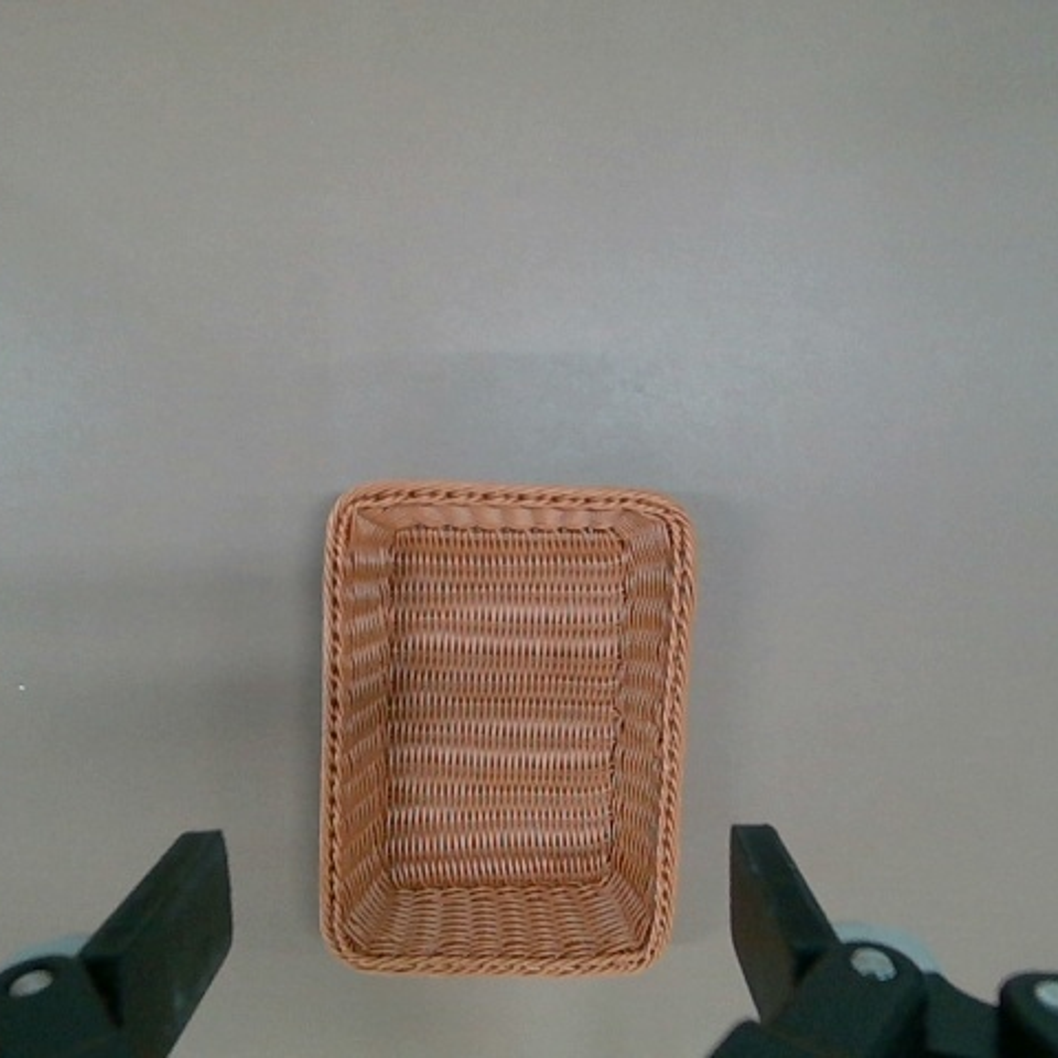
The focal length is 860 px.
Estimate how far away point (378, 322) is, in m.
0.60
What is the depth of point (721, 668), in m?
0.63
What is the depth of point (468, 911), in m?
0.62
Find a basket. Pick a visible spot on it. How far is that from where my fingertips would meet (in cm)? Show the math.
Where the fingertips would meet: pixel (480, 843), depth ≈ 16.4 cm
Basket: pixel (510, 622), depth ≈ 62.3 cm
Ahead = object depth - fingertip depth = 62.3 - 16.4 = 45.9 cm
Right of the fingertips ≈ -0.8 cm
Down from the fingertips ≈ 0.6 cm
Total distance = √(ahead² + right² + down²) = √(45.9² + (-0.8)² + 0.6²) = 45.9 cm
